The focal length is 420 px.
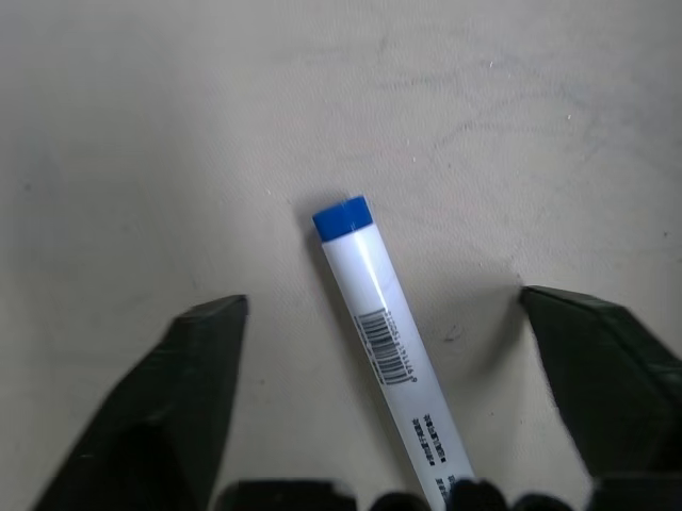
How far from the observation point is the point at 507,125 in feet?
0.360

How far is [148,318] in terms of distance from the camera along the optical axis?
0.117 meters

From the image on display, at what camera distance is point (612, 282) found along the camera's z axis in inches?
4.49

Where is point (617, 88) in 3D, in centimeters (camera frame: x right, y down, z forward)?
(7.0, -4.4, 10.8)

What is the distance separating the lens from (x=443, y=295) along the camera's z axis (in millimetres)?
114

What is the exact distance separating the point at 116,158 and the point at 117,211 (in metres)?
0.014

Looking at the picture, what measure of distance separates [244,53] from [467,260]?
80 millimetres

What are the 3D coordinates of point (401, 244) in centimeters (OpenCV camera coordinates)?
(1.4, -0.4, 11.3)

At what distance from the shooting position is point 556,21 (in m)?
0.106

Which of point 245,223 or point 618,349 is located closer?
point 618,349

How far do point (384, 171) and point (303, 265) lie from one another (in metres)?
0.033

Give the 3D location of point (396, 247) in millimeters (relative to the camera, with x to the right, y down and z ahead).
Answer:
(13, -3, 113)

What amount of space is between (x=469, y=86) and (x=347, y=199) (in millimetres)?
43

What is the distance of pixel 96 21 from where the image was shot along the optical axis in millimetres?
106

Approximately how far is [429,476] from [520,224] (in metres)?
0.071

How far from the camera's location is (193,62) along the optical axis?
0.355ft

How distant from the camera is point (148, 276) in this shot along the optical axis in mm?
115

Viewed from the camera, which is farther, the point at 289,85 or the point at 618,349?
the point at 289,85

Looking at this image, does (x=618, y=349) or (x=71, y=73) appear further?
(x=71, y=73)

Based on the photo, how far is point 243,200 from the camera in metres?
0.113

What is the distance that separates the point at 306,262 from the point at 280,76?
0.049 metres
